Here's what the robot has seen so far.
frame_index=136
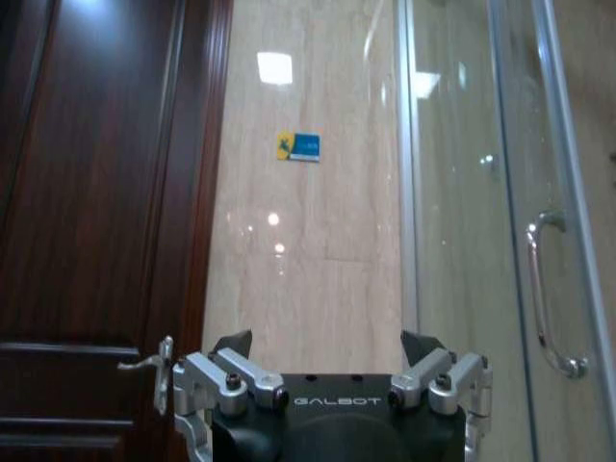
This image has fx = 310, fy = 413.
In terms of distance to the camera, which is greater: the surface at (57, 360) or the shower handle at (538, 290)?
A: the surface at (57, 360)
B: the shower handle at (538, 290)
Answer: A
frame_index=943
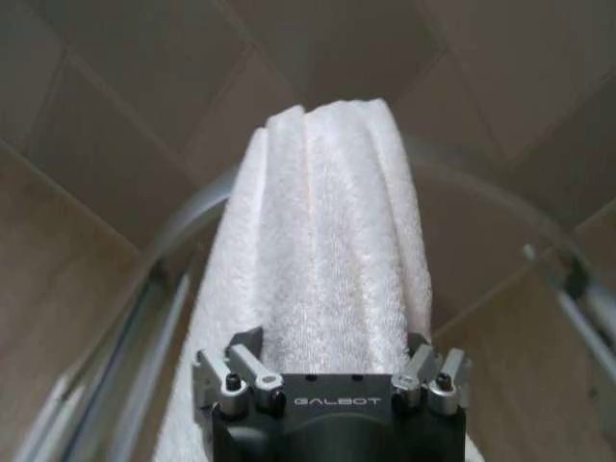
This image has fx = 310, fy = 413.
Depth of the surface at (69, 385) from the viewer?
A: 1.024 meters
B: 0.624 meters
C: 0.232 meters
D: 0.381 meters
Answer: B
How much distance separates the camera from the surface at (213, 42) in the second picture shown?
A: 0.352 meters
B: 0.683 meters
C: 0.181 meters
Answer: B
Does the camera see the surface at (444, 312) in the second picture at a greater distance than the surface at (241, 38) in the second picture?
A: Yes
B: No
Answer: A
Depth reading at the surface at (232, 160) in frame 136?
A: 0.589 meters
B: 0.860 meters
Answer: B
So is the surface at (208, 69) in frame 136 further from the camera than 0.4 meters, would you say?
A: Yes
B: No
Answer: A
